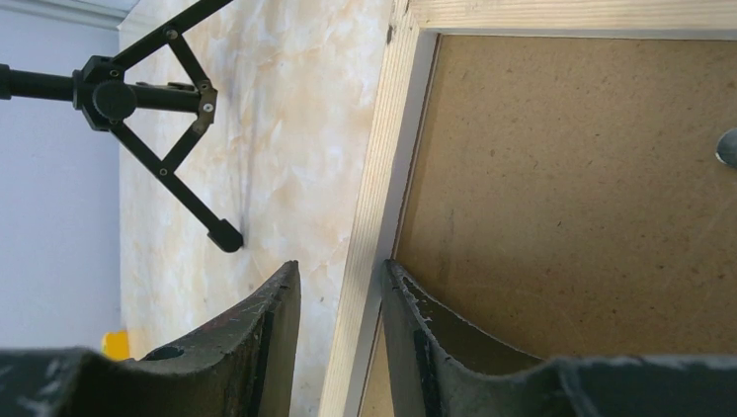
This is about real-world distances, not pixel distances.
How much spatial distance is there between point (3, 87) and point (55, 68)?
57.0 cm

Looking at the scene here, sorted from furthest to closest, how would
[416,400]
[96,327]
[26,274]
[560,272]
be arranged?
[96,327], [26,274], [560,272], [416,400]

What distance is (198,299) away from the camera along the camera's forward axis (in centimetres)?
36.8

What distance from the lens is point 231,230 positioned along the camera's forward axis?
0.279 metres

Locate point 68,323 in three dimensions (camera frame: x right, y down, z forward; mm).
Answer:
(-525, 201, 721)

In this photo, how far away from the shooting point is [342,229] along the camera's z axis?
7.66 inches

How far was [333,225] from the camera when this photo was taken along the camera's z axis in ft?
0.653

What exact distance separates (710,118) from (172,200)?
0.435 m

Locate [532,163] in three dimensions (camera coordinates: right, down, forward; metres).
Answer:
(0.041, -0.011, 0.110)

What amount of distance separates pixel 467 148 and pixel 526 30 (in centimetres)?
3.5

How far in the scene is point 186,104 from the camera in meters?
0.271

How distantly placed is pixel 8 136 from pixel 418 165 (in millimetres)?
770

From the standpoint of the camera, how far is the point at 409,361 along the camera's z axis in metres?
0.087

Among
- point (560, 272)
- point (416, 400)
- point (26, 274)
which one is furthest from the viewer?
point (26, 274)

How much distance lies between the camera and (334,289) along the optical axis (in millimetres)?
201

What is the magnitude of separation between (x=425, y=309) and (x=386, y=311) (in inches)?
1.35

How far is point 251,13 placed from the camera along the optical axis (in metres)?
0.266

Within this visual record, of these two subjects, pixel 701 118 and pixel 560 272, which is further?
pixel 560 272

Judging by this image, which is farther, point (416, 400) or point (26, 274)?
point (26, 274)

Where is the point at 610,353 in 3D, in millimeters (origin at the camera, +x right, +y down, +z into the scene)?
(54, 32, 96)

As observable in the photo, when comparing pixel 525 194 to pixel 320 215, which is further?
pixel 320 215

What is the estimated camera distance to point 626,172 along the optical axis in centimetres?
9.3

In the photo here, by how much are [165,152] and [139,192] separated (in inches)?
5.92
